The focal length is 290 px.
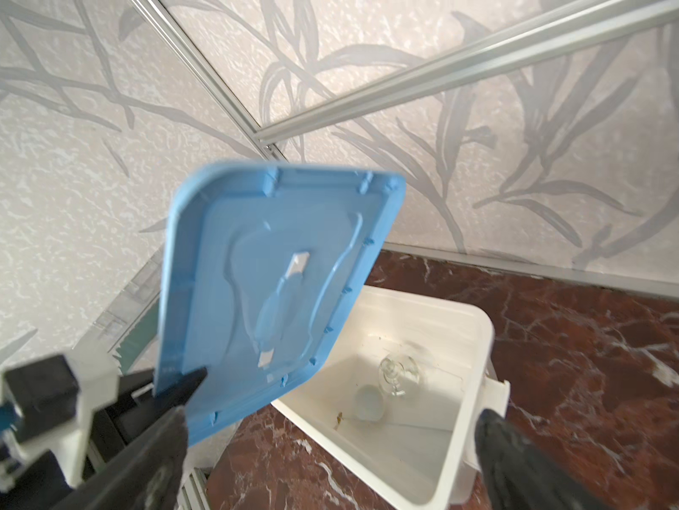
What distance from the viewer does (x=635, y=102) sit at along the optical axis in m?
0.310

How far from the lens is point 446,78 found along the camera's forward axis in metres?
0.369

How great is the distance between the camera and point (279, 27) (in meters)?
0.456

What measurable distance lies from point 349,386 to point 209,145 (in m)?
0.608

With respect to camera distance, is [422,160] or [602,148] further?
[422,160]

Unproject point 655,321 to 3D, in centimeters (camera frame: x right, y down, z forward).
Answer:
(43.3, 8.5, 41.4)

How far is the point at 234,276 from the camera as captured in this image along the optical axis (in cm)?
23.1

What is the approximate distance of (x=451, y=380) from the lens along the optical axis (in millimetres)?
515

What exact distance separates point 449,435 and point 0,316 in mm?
792

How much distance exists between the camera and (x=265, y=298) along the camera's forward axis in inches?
10.92

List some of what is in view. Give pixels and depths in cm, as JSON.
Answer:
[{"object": "blue plastic lid", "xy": [283, 273], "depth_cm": 27.5}]

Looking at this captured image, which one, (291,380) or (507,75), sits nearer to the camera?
(507,75)

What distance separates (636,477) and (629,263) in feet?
0.894

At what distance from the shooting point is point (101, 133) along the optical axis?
1.746ft

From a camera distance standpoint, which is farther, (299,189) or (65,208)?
(65,208)

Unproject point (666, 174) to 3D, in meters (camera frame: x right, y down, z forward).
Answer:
(0.375, -0.086, 0.348)

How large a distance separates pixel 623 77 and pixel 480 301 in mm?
367

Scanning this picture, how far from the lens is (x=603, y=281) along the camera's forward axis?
1.602ft
